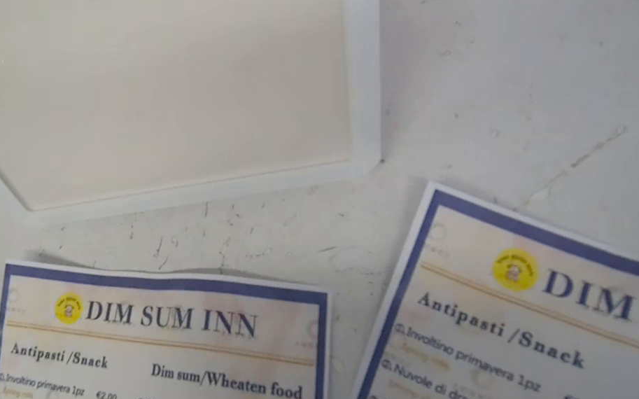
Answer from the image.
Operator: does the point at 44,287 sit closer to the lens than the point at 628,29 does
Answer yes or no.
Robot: yes
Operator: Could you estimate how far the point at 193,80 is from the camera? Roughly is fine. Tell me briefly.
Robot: Maybe 16 cm.
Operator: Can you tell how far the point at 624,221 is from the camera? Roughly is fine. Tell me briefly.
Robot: I'd estimate 19 cm.
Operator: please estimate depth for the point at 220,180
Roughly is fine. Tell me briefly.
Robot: Close to 20 cm.
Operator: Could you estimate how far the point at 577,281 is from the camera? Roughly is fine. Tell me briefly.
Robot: It's 18 cm away.
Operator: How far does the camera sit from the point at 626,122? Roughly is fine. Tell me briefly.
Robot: It's about 21 cm away.
